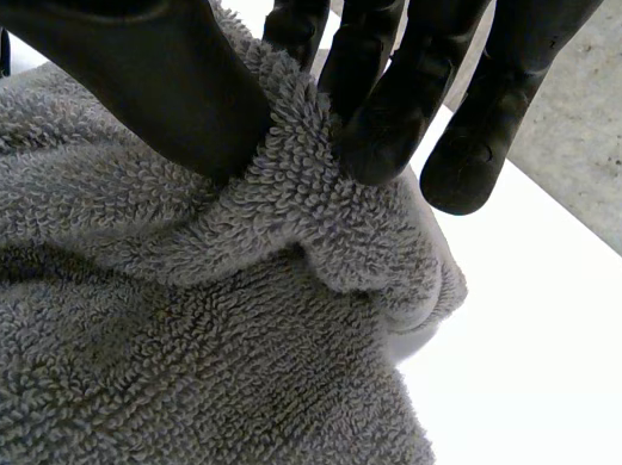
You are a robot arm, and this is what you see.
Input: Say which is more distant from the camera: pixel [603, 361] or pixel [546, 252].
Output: Looks like pixel [546, 252].
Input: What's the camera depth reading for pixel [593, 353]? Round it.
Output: 34 cm or so.
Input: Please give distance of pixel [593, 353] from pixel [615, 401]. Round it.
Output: I'd say 4 cm.
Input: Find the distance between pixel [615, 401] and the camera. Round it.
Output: Approximately 31 cm.
